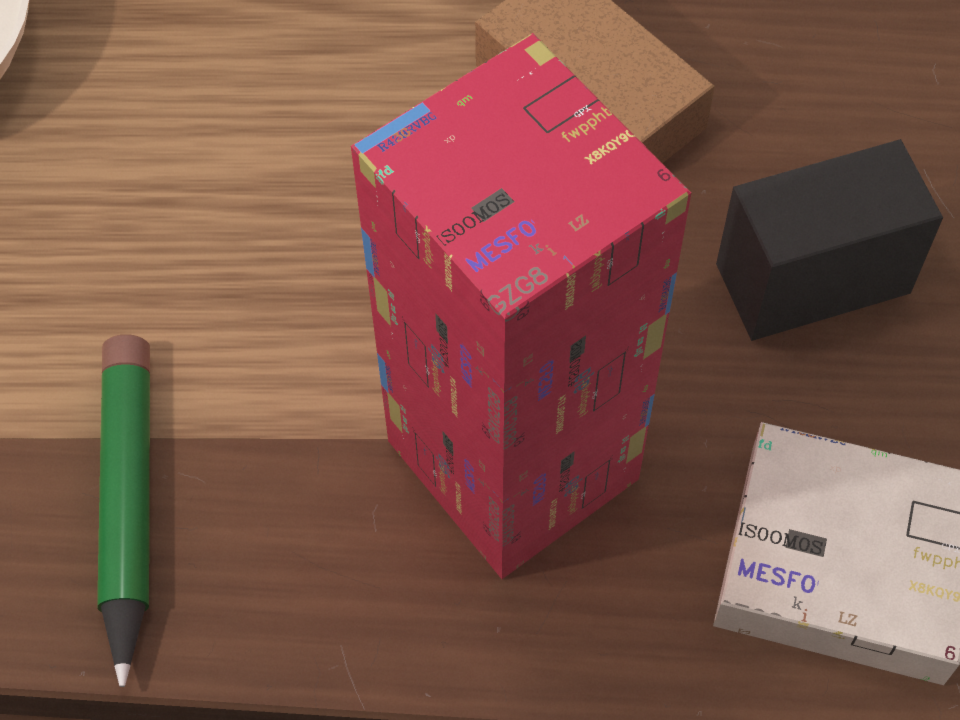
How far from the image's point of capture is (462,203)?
47.9 centimetres

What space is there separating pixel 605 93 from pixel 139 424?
231 millimetres

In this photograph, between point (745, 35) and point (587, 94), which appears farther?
point (745, 35)

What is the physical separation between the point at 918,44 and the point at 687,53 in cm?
10.2

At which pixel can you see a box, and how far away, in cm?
[847,554], 61.5 cm

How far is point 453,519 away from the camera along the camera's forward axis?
647 mm

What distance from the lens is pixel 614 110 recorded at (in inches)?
27.54

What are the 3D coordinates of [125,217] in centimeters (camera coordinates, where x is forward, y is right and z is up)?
(71.4, -14.8, 5.9)

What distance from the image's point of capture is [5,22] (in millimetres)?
740

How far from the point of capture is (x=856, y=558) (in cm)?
61.4

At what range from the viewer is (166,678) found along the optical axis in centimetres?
62.1

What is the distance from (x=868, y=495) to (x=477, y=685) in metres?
0.158

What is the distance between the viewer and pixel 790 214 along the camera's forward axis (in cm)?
64.4

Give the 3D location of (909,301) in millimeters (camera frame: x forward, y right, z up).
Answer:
(693, 173, 24)

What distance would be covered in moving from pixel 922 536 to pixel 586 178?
0.220 meters

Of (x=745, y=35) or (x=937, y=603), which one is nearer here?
(x=937, y=603)

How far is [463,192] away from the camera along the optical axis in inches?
18.94

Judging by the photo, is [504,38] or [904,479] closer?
[904,479]
